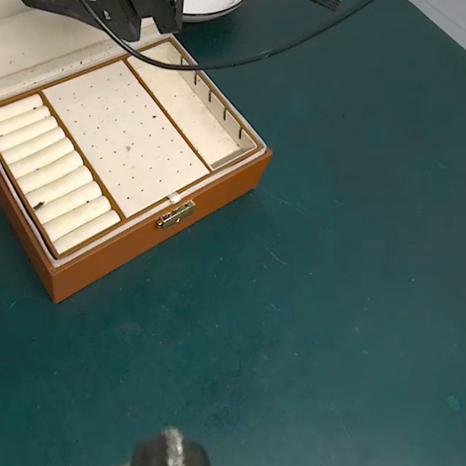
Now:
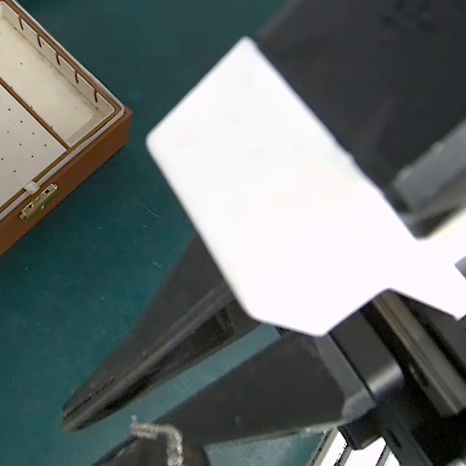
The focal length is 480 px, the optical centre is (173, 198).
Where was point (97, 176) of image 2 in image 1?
[225, 211]
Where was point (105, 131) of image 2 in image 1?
[245, 164]
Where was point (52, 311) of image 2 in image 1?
[167, 325]
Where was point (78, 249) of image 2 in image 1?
[199, 273]
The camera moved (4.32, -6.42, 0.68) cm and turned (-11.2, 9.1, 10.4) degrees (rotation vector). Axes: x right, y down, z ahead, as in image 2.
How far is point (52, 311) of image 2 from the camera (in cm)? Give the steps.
Same point in image 1: (167, 325)
Lens distortion: small, but non-square pixels can throw off triangulation
Depth by eye ~ 41.0 cm
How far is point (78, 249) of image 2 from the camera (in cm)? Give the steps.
Same point in image 1: (199, 273)
Lens distortion: small
Without the rotation = (199, 273) rotated by (11.2, -9.1, -10.4) degrees = (127, 180)
Disparity in y = 180 - 249 = -69 px
Pixels from centre = 180 - 198 = -18 px
Depth = (focal length * move down - pixels from centre * move ahead) / disparity = (480 * (-6.42) - (-18) * 0.68) / (-69) = (-3081.6 - (-12.24)) / (-69) = -3069.36 / (-69) = 44.5 cm
